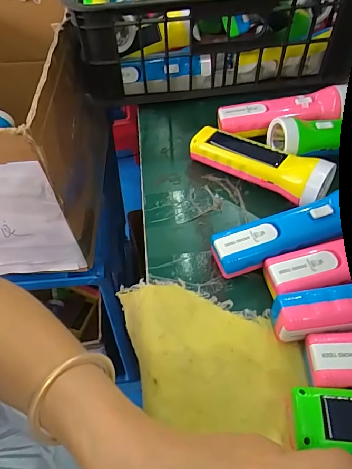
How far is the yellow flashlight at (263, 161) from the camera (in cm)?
41.1
